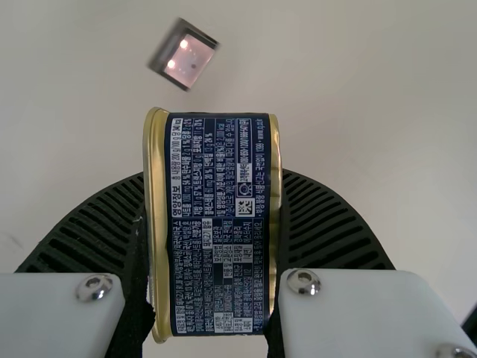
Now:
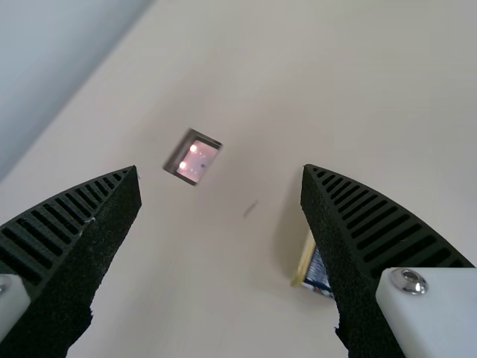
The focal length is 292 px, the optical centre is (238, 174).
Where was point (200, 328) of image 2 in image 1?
hidden
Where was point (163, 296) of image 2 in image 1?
hidden
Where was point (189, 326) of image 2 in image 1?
hidden
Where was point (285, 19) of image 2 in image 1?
out of view
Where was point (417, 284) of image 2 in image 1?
on the gripper
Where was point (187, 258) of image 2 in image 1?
hidden
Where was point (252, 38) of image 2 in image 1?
out of view
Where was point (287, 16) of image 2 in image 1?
out of view
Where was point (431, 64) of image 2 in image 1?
out of view
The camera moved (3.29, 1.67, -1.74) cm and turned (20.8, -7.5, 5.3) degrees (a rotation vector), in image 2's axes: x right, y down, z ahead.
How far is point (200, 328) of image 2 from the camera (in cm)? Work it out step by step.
Match in image 1: hidden, so can't triangulate
Depth ≈ 28.2 cm
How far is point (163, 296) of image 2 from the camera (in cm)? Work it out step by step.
Match in image 1: hidden, so can't triangulate
Depth ≈ 29.9 cm
